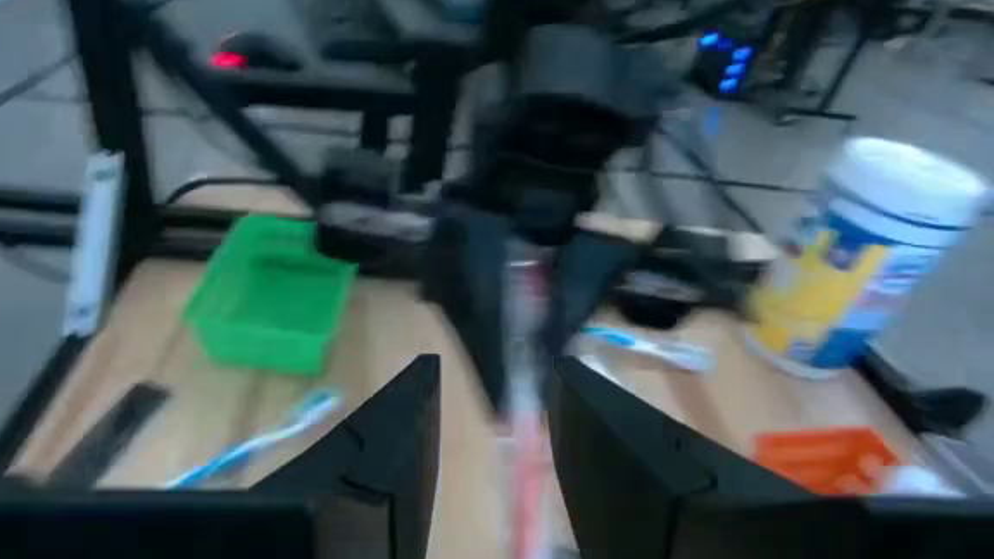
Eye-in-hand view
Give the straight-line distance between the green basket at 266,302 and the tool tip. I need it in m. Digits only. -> 0.435
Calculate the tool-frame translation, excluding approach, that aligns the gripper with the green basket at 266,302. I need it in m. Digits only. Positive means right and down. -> (-0.171, 0.142)
